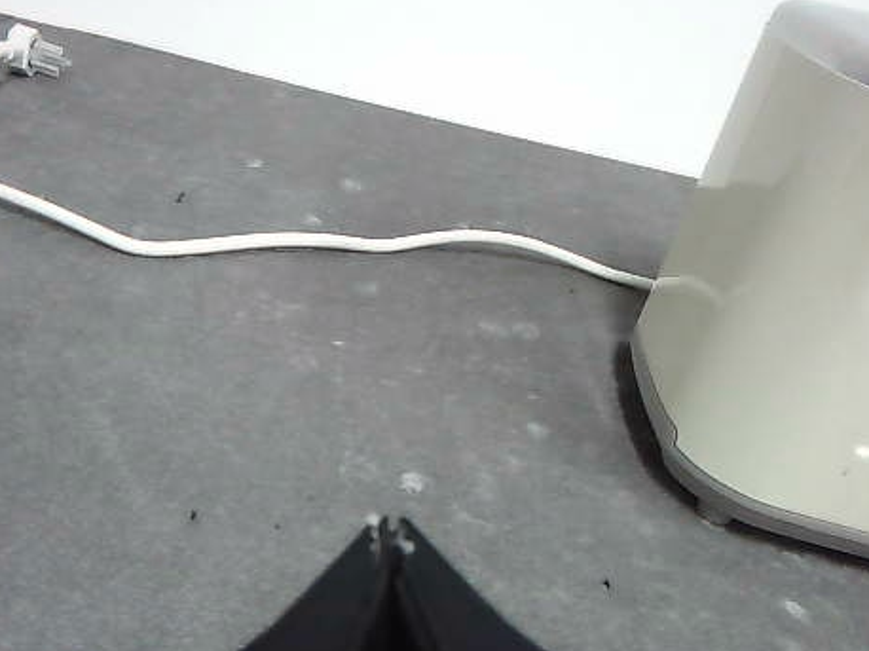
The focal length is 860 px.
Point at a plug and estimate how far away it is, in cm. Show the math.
Location: (31, 57)
Endpoints: (10, 45), (69, 65)
Size in pixels = sqrt((69 - 10)^2 + (65 - 45)^2) = 62 px
True size ≈ 4.3 cm
Depth = focal length * true size / size in pixels = 860 * 4.3 / 62 = 59.6 cm
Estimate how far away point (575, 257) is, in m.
0.54
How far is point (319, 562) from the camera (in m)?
0.30
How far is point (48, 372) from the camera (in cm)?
35.2
